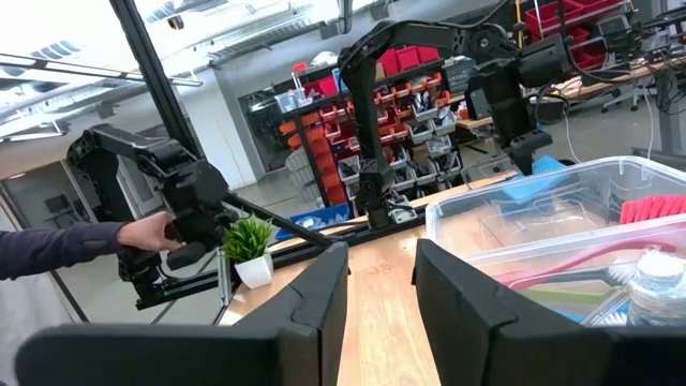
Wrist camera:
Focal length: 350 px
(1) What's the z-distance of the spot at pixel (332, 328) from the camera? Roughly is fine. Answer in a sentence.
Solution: It's 3 in away.
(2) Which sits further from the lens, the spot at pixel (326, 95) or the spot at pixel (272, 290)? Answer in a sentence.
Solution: The spot at pixel (326, 95) is deeper.
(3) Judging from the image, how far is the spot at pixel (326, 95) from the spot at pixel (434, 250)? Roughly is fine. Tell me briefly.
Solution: roughly 100 in
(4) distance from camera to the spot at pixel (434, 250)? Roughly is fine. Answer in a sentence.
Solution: Its depth is about 4 in.
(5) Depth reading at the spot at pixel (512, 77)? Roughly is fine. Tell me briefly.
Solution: About 23 in from the camera.
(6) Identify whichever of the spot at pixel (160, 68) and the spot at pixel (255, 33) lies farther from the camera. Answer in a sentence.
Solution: The farther one is the spot at pixel (255, 33).
